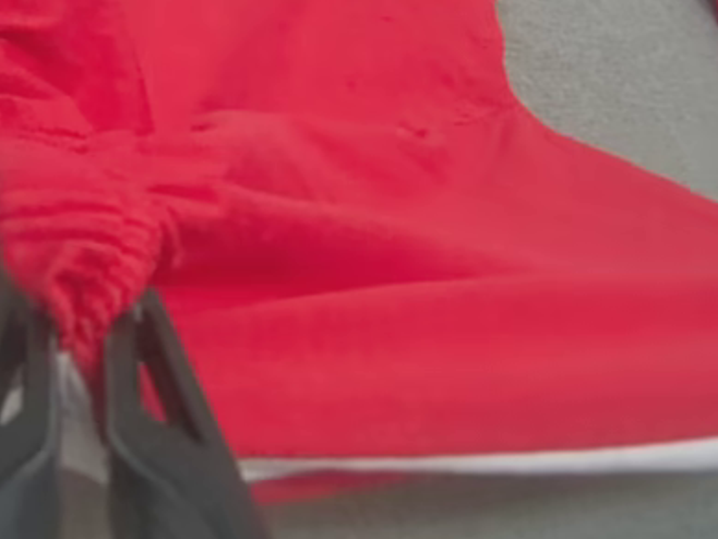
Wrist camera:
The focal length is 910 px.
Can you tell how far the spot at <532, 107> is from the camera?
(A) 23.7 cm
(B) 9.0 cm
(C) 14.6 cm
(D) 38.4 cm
D

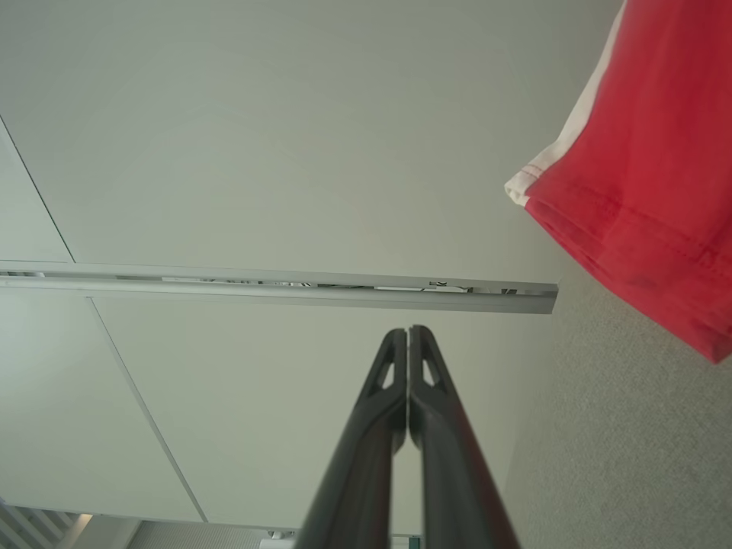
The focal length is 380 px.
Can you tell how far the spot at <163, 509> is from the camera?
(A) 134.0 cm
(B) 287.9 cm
A

